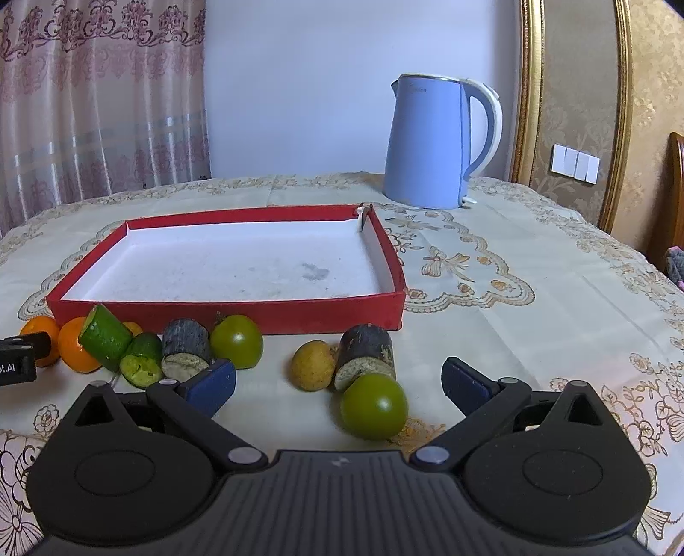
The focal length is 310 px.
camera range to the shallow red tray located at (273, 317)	22.2 cm
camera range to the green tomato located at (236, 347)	19.2 cm
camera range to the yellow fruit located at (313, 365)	18.3 cm
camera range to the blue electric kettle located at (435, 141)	47.2 cm
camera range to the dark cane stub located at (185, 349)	17.4 cm
